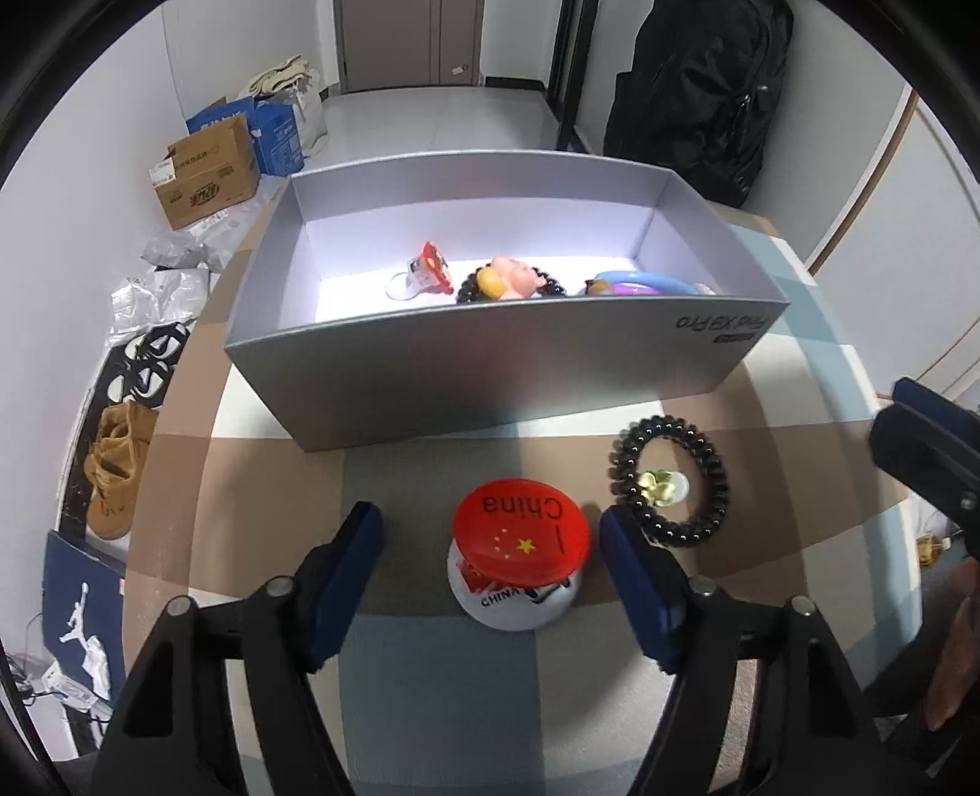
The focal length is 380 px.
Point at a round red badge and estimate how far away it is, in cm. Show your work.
Position in the image: (522, 534)
Endpoints: (452, 533), (590, 533)
Apparent span = 590 - 452 = 138 px
Real span: about 4.2 cm
Depth = focal length * real span / apparent span = 380 * 4.2 / 138 = 11.6 cm
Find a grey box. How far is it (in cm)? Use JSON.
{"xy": [420, 366], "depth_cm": 9.8}
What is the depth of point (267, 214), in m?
0.202
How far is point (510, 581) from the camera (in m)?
0.097
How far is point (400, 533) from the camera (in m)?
0.118
